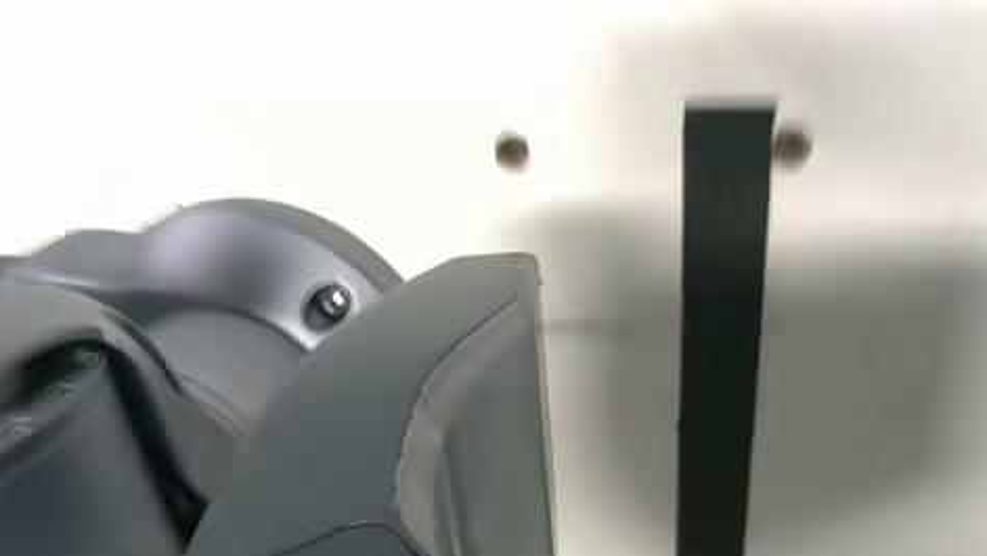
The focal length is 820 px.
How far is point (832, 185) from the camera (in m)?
0.186
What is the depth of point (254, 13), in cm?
19.4
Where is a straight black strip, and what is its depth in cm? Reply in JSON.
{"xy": [724, 336], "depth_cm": 20.9}
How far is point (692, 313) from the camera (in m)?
0.208
